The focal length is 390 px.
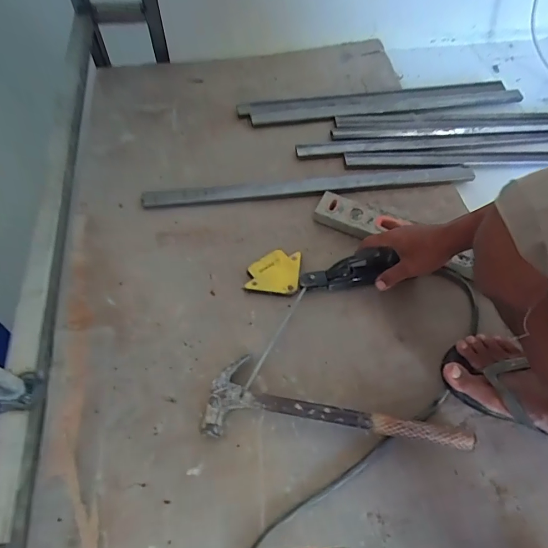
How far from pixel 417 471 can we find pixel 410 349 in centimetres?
17.1

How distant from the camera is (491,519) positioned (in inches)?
18.73

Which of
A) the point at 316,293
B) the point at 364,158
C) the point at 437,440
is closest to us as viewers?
the point at 437,440

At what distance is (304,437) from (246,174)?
1.630 ft

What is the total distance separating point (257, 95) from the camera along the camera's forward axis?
33.49 inches

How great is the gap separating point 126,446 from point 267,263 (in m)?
0.330

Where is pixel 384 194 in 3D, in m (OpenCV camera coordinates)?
(0.212, -0.154, 0.749)

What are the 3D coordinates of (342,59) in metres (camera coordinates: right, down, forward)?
(0.170, -0.532, 0.964)

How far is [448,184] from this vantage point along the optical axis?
0.762 meters

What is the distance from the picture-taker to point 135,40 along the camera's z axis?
97.3 centimetres

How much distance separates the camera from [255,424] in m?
0.524

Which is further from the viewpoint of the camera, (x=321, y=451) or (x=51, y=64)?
(x=51, y=64)

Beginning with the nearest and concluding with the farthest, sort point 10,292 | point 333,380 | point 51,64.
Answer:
point 333,380, point 51,64, point 10,292

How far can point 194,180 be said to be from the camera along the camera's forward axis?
2.529 ft

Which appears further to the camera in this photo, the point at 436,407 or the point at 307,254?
the point at 307,254

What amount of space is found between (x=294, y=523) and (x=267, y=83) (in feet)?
2.661

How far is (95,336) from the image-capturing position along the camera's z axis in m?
0.576

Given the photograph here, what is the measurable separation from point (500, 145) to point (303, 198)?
0.448m

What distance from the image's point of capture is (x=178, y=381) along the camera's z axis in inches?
21.60

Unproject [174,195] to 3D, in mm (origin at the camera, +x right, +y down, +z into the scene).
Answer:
(-183, -144, 712)

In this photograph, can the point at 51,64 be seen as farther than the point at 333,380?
Yes

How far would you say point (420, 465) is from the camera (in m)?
0.502

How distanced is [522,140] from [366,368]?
634 mm
